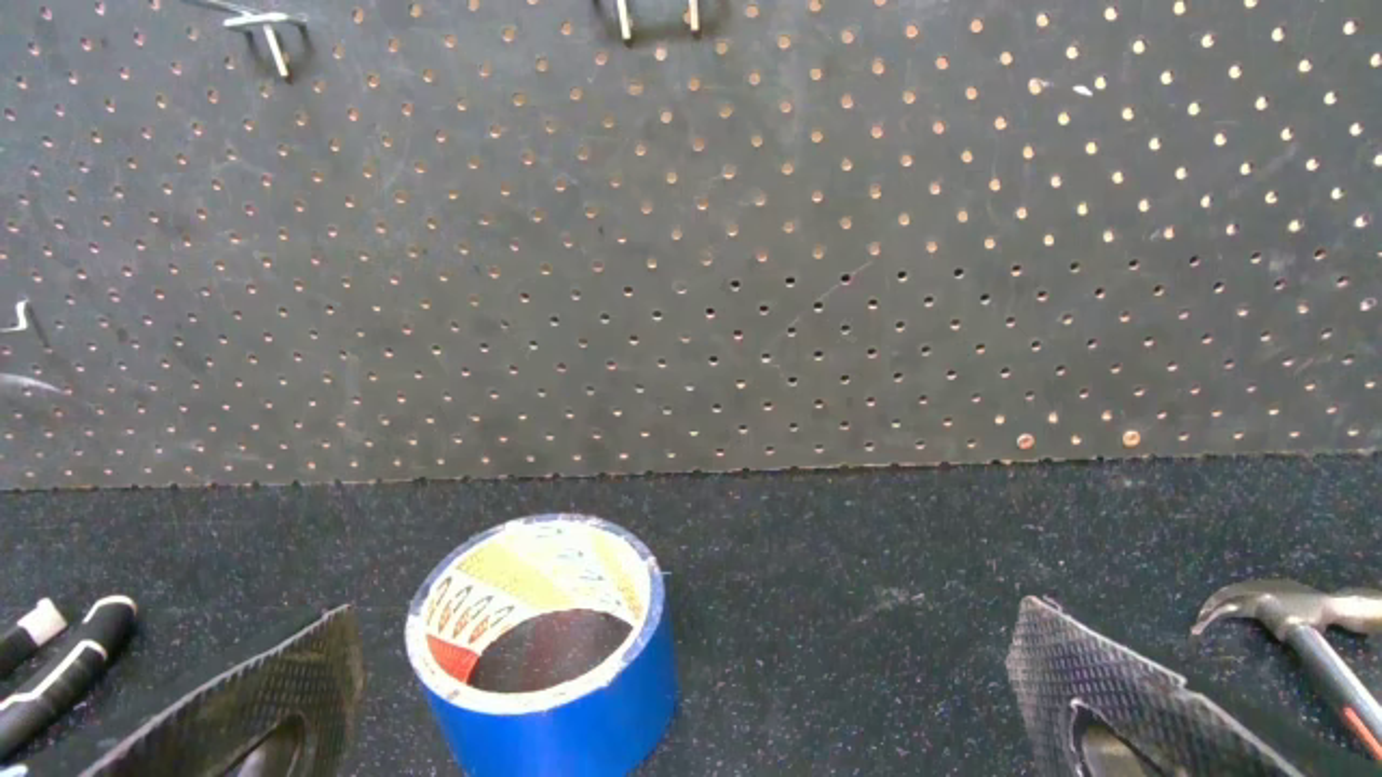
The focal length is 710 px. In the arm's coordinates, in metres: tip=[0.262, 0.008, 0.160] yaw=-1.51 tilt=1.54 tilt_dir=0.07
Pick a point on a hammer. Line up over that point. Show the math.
Hammer: at (1292, 607)
Spot straight below the gripper: below the picture
Error right in the picture ≈ 0.206 m
Error up in the picture ≈ 0.116 m
Picture right, in the arm's axes = (cos(yaw), sin(yaw)) = (cos(-1.51), sin(-1.51)) = (0.061, -0.998)
Picture up, in the arm's axes = (-sin(yaw), cos(yaw)) = (0.998, 0.061)
Move = error right × picture right + error up × picture up = 0.206 × (0.061, -0.998) + 0.116 × (0.998, 0.061) = (0.128, -0.199) m
Target = tip + move = (0.262, 0.008) + (0.128, -0.199) = (0.390, -0.191) m
Length of the move = √(0.128² + (-0.199)²) = 0.237 m
Already lined up (within 0.02 m)? 0.237 ≥ 0.02, so no
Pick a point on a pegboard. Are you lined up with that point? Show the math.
Pegboard: at (836, 234)
Spot straight below the gripper: below the picture
Error right in the picture ≈ 0.060 m
Error up in the picture ≈ 0.242 m
Picture right, in the arm's axes = (cos(yaw), sin(yaw)) = (cos(-1.51), sin(-1.51)) = (0.061, -0.998)
Picture up, in the arm's axes = (-sin(yaw), cos(yaw)) = (0.998, 0.061)
Move = error right × picture right + error up × picture up = 0.060 × (0.061, -0.998) + 0.242 × (0.998, 0.061) = (0.245, -0.045) m
Target = tip + move = (0.262, 0.008) + (0.245, -0.045) = (0.507, -0.037) m
Length of the move = √(0.245² + (-0.045)²) = 0.249 m
Lined up (within 0.02 m)? 0.249 ≥ 0.02, so no
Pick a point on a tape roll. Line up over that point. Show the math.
Tape roll: at (540, 629)
Spot straight below the gripper: below the picture
Error right in the picture ≈ -0.077 m
Error up in the picture ≈ 0.135 m
Picture right, in the arm's axes = (cos(yaw), sin(yaw)) = (cos(-1.51), sin(-1.51)) = (0.061, -0.998)
Picture up, in the arm's axes = (-sin(yaw), cos(yaw)) = (0.998, 0.061)
Move = error right × picture right + error up × picture up = -0.077 × (0.061, -0.998) + 0.135 × (0.998, 0.061) = (0.130, 0.085) m
Target = tip + move = (0.262, 0.008) + (0.130, 0.085) = (0.392, 0.093) m
Length of the move = √(0.130² + 0.085²) = 0.155 m
Already lined up (within 0.02 m)? 0.155 ≥ 0.02, so no
